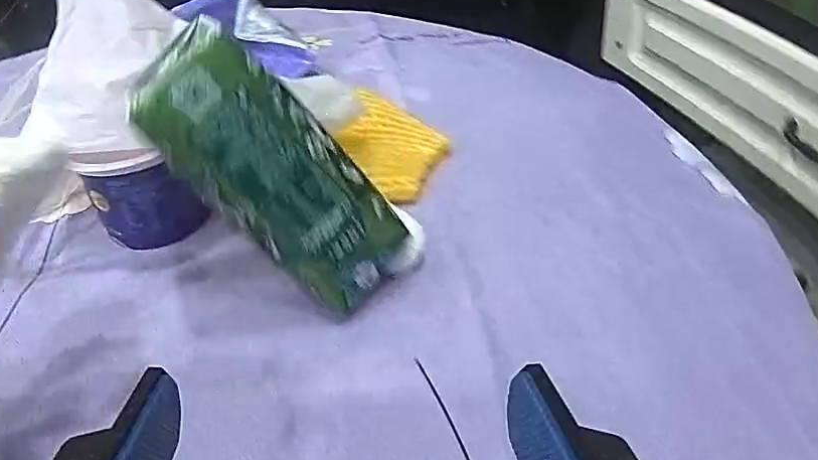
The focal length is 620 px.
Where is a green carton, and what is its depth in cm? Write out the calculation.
Pixel: (232, 132)
Opposite edges: (227, 216), (315, 121)
Apparent size = √((315 - 227)² + (216 - 121)²) = 129 px
Physical size ≈ 4.5 cm
Depth = focal length · physical size / apparent size = 620 · 4.5 / 129 = 21.6 cm
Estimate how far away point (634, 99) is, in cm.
38.5
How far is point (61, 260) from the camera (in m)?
0.299
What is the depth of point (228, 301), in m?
0.266
